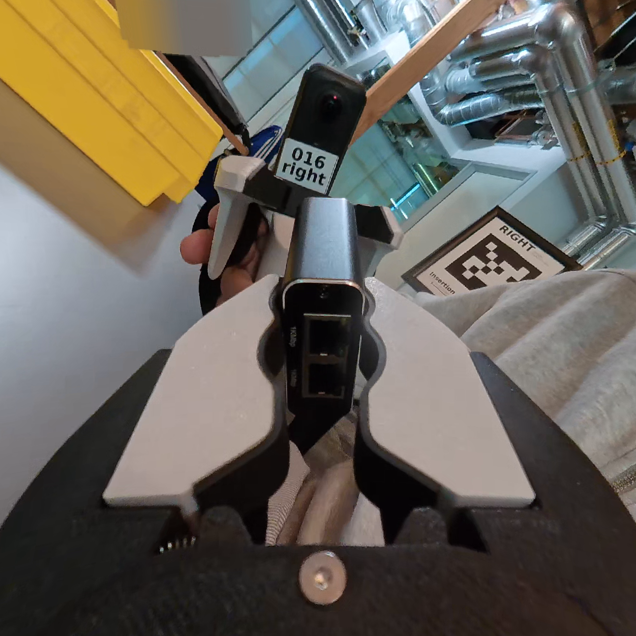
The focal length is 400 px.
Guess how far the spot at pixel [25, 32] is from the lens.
31.4 centimeters.
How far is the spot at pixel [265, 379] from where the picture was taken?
8.6 centimeters.
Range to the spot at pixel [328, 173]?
28.1 centimeters.
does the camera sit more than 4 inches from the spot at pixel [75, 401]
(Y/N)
Y.
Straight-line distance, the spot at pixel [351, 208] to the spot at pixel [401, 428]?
8.8 centimeters.
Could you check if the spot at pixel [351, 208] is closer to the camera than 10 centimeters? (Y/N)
N.
